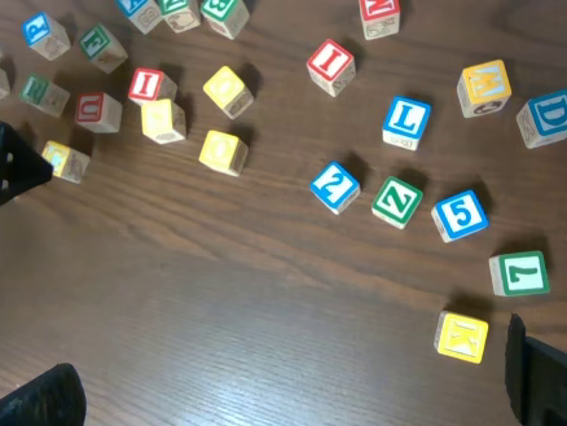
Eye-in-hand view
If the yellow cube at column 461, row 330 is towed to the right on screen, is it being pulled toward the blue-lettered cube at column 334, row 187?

No

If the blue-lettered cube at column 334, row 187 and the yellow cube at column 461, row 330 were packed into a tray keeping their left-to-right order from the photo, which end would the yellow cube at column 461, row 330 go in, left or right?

Right

